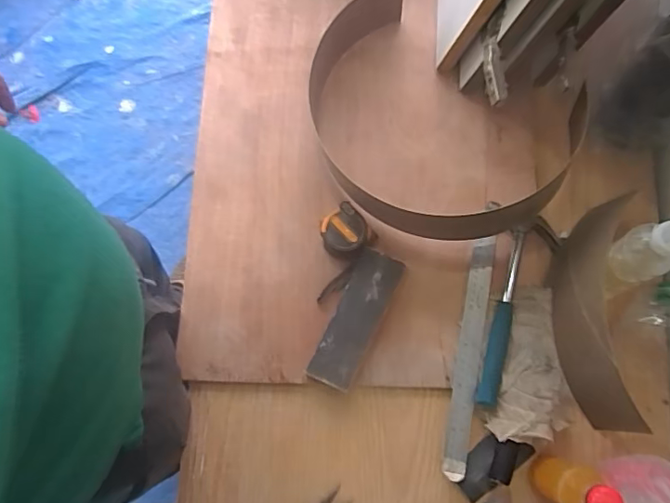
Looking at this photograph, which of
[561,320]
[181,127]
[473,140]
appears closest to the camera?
[561,320]

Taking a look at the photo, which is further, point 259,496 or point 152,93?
point 152,93

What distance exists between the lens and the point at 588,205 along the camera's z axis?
691mm

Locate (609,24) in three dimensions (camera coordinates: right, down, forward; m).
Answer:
(0.317, -0.261, 0.613)

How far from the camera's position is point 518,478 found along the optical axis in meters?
0.608

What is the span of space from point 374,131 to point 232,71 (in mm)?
219

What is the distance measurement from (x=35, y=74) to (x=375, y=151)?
122.8 centimetres

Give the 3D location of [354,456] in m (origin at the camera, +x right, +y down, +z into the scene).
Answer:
(0.024, 0.246, 0.622)

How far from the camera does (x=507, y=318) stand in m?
0.643

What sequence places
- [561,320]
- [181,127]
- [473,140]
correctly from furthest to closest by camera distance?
[181,127] > [473,140] > [561,320]

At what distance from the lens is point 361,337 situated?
2.082ft

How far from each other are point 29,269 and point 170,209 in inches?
45.21

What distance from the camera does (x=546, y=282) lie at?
2.138ft

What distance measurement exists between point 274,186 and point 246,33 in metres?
0.236

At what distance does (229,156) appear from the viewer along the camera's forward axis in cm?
73.8

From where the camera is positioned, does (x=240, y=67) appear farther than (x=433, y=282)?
Yes

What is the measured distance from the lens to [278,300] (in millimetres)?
680

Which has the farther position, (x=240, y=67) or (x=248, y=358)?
(x=240, y=67)

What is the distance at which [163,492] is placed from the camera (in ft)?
3.884

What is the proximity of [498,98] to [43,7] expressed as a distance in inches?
58.59

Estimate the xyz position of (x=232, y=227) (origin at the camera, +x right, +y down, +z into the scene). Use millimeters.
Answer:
(-131, -30, 705)

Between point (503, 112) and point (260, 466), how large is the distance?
564mm

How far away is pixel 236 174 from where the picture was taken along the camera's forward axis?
2.395 feet
